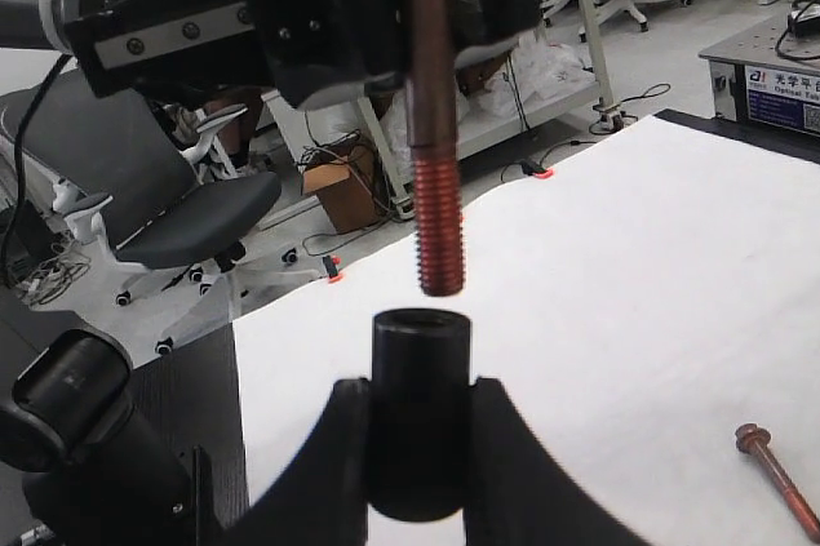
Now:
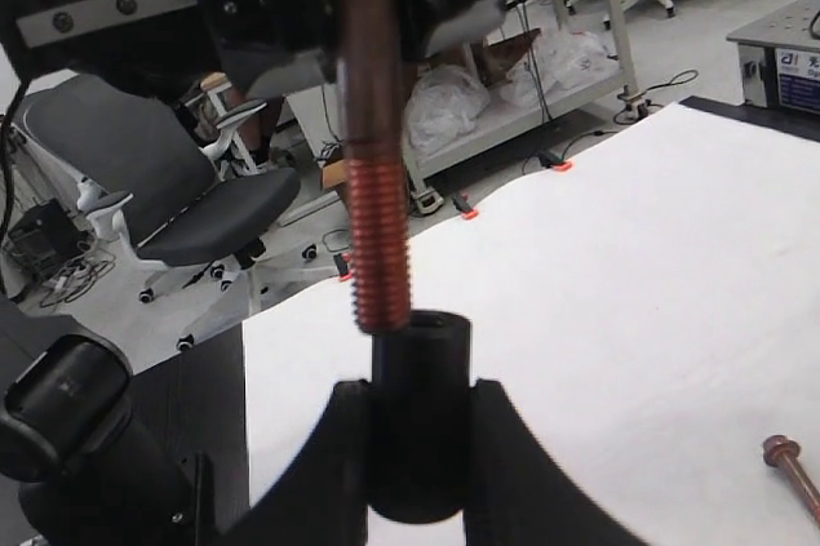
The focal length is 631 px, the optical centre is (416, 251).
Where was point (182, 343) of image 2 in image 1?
[161, 346]
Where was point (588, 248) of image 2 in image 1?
[570, 252]
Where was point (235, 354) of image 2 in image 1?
[227, 352]
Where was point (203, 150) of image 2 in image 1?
[183, 153]
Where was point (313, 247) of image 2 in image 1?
[293, 250]
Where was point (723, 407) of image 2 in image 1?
[698, 399]
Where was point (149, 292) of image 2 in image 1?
[126, 295]
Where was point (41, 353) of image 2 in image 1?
[45, 347]
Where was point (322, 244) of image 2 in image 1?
[302, 248]
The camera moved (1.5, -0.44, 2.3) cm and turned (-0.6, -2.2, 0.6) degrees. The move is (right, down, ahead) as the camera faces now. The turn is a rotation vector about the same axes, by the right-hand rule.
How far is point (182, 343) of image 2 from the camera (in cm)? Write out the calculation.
Same point in image 1: (161, 346)
Lens distortion: small
With the camera's turn undone = (161, 346) rotated by (0.6, 2.2, -0.6) degrees = (190, 340)
Parallax in x = 190 − 182 = 8 px, too small to triangulate
Depth ≈ 223.7 cm
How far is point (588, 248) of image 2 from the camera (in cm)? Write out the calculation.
Same point in image 1: (570, 252)
Lens distortion: small
With the camera's turn undone = (570, 252) rotated by (0.6, 2.2, -0.6) degrees = (596, 244)
Parallax in x = 596 − 588 = 8 px, too small to triangulate
Depth ≈ 60.2 cm
